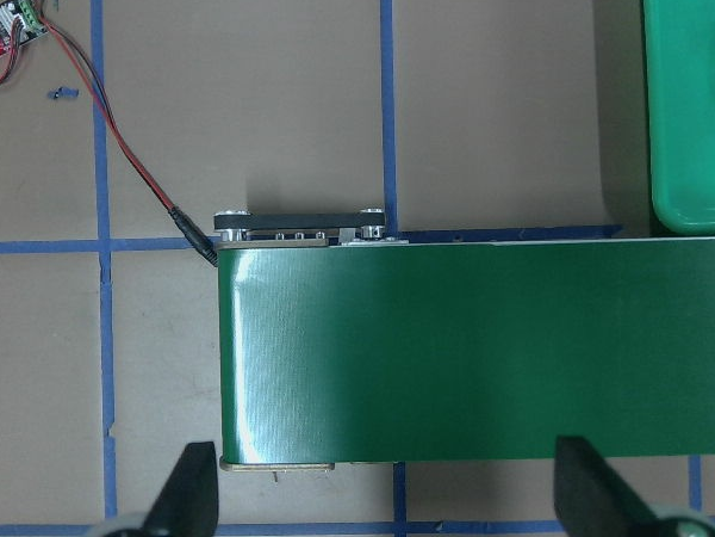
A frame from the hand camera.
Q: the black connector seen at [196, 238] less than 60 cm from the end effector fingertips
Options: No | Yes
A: Yes
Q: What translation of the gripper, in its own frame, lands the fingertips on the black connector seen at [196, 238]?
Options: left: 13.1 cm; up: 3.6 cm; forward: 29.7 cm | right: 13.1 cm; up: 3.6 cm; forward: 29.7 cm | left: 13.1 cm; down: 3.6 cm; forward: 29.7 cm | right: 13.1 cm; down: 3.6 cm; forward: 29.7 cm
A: left: 13.1 cm; up: 3.6 cm; forward: 29.7 cm
